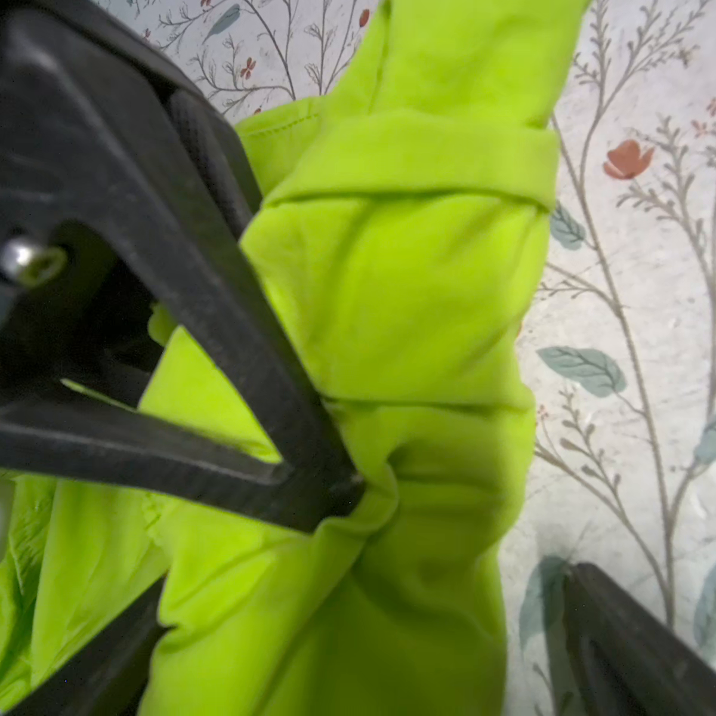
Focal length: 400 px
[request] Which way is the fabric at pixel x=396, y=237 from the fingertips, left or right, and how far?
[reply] 3 mm to the right
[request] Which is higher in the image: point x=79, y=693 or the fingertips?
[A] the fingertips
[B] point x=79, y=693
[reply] A
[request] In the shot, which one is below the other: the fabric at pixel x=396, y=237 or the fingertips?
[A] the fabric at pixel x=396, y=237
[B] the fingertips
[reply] B
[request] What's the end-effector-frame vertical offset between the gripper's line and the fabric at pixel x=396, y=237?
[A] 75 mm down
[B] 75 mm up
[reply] B
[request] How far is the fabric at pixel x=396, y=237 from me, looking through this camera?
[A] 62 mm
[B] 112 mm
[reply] A
